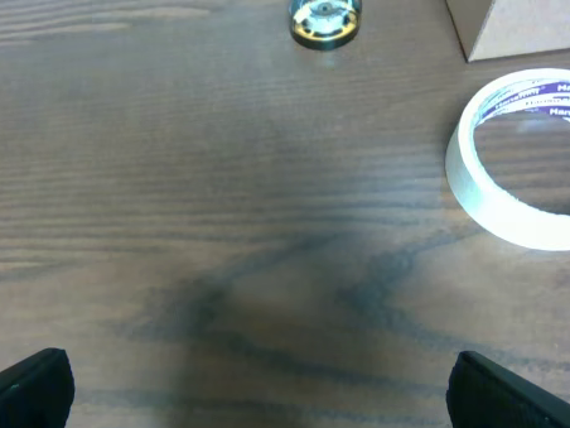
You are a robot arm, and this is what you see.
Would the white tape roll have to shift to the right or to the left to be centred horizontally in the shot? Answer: left
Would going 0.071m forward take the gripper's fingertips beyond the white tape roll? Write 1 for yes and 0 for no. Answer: 0
